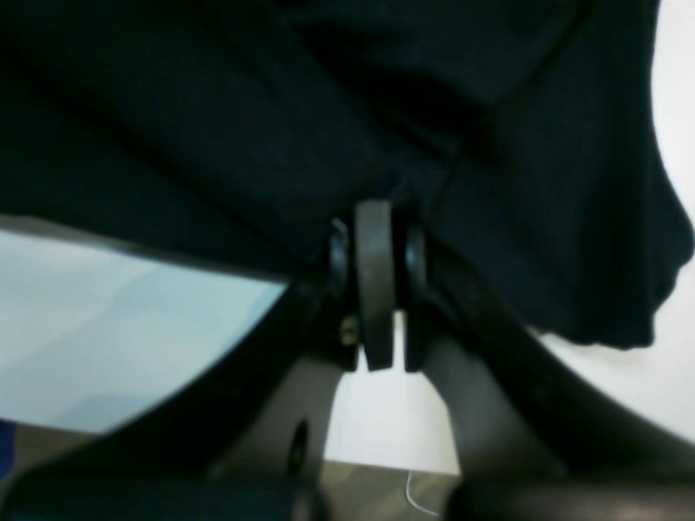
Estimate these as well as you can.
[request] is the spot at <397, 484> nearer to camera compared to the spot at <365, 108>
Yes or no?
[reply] no
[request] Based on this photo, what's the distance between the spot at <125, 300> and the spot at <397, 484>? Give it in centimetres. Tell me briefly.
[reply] From the spot at <125, 300> to the spot at <397, 484> it is 102.7 centimetres.
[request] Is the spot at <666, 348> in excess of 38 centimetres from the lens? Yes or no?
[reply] no
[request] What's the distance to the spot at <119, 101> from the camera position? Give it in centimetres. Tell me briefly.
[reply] From the viewpoint of this photo, the spot at <119, 101> is 12.2 centimetres away.
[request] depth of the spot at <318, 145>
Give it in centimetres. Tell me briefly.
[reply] In camera coordinates, the spot at <318, 145> has a depth of 12.4 centimetres.
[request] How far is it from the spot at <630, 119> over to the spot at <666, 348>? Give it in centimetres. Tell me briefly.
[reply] Between the spot at <630, 119> and the spot at <666, 348>, the distance is 9.7 centimetres.
